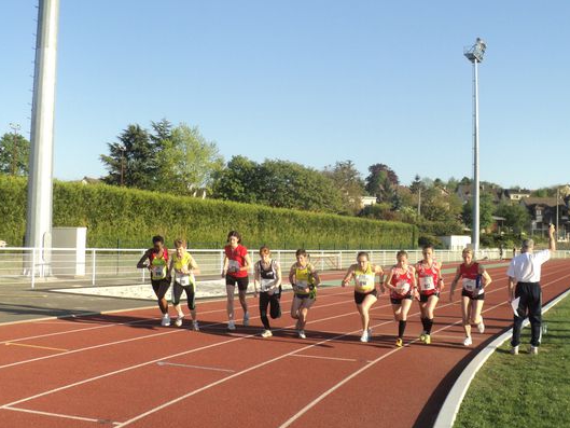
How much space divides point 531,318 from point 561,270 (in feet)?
115

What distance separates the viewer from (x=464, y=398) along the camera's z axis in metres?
6.56

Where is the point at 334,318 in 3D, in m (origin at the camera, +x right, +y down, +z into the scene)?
(1.10, 2.32, 13.95)

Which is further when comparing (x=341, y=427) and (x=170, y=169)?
(x=170, y=169)

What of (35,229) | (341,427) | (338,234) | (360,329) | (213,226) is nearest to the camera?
(341,427)

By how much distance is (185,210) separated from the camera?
36791 millimetres

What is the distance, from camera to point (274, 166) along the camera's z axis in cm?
7744

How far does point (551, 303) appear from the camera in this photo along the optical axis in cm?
1675

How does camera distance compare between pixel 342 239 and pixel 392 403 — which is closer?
pixel 392 403

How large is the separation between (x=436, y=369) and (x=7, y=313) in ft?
29.6

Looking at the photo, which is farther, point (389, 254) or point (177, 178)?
point (177, 178)

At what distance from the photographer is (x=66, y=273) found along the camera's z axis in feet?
75.7

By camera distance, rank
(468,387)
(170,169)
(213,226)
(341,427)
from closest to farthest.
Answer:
(341,427) < (468,387) < (213,226) < (170,169)

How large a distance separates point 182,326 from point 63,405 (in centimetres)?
595

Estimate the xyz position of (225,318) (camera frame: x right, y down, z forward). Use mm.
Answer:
(-1282, 2265, 13701)

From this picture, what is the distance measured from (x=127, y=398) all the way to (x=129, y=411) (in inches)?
20.0

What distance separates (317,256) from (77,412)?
2980cm

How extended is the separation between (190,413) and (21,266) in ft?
53.1

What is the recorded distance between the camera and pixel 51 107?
2466 cm

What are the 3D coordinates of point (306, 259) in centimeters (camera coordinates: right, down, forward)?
(38, 80, 1116)

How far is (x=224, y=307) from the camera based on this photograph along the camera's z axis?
15.8 metres

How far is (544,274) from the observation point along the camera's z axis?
1406 inches

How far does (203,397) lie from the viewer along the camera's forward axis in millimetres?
6782
